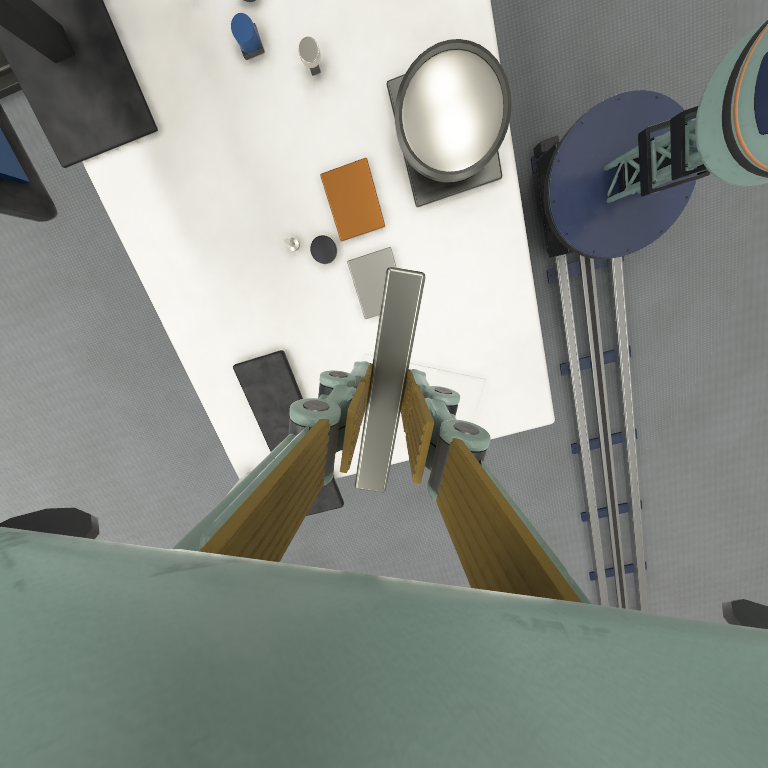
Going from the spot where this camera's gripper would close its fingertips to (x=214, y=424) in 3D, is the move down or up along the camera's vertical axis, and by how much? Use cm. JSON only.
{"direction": "down", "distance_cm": 9.5}

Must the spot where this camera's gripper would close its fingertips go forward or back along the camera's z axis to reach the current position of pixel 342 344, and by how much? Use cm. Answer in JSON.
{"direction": "forward", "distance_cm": 50.9}

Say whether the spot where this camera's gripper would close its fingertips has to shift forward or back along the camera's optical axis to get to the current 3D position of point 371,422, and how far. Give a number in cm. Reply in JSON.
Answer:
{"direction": "forward", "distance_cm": 2.3}

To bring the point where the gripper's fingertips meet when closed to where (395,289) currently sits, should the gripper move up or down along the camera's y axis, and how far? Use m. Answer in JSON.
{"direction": "up", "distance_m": 0.070}

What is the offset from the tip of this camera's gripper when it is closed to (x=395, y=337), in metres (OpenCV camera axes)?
(0.006, -0.041, 0.004)

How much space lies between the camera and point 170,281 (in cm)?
67.6

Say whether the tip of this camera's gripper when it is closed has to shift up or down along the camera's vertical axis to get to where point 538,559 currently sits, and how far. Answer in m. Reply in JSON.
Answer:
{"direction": "down", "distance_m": 0.030}

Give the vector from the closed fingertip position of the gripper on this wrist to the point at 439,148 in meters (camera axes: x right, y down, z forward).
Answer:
(0.098, -0.431, 0.339)

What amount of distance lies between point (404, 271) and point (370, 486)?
16.3cm

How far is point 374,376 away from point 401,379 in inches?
0.76

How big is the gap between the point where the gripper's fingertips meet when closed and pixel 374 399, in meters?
0.02

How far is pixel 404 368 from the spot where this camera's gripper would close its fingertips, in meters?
0.03

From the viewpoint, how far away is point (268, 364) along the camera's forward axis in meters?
0.70

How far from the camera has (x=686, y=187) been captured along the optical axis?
1018 mm

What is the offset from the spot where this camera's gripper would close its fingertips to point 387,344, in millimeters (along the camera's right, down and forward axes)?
(1, -36, 5)

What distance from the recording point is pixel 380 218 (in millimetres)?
623

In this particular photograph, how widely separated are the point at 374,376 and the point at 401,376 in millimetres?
19

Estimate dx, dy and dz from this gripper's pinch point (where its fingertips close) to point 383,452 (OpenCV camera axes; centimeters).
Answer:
(-0.2, 4.4, 3.0)

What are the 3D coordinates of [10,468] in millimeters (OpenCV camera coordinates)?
(-2101, 475, 1689)

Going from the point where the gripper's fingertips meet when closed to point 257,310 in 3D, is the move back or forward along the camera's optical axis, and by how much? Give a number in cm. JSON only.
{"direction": "forward", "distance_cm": 49.1}
